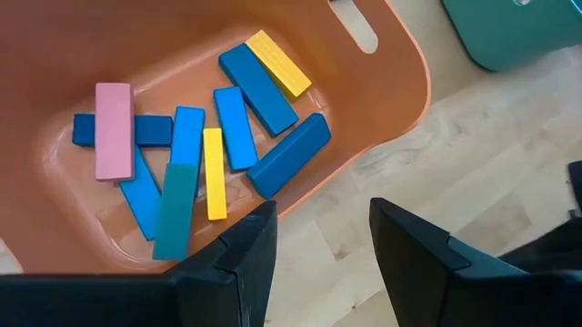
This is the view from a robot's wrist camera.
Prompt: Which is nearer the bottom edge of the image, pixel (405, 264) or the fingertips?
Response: pixel (405, 264)

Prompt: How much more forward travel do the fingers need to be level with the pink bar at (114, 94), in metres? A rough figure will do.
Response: approximately 0.13 metres

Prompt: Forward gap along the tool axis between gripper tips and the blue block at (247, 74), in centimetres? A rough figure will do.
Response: approximately 19 centimetres

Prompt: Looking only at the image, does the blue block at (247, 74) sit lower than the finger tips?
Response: no

